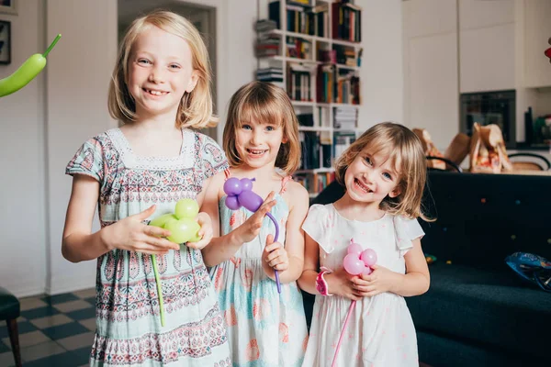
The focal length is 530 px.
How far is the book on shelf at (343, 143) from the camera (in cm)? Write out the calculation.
Endpoints: (336, 131), (336, 159)
Physical size ≈ 29.3 cm
Apparent size = 159 - 131 = 28 px
Distance from the camera = focal length × physical size / apparent size = 530 × 29.3 / 28 = 554.6 cm
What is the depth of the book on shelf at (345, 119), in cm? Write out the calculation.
Endpoints: (345, 105), (345, 130)
Physical size ≈ 27.1 cm
Apparent size = 130 - 105 = 25 px
Distance from the camera = focal length × physical size / apparent size = 530 × 27.1 / 25 = 574.5 cm
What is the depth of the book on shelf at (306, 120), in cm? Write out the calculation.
Endpoints: (297, 119), (313, 119)
Physical size ≈ 15.8 cm
Apparent size = 313 - 297 = 16 px
Distance from the camera = focal length × physical size / apparent size = 530 × 15.8 / 16 = 523.4 cm
